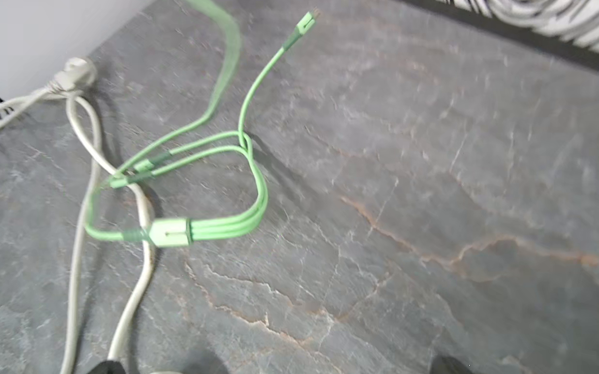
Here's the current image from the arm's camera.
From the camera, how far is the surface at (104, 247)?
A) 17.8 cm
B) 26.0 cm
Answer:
B
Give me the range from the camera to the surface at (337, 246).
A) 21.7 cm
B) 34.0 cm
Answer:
A
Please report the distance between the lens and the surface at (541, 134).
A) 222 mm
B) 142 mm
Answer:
A
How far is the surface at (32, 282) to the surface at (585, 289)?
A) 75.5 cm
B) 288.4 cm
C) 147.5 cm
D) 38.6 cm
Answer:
D
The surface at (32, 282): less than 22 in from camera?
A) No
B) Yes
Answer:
B
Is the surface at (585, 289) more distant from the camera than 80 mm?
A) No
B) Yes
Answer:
B
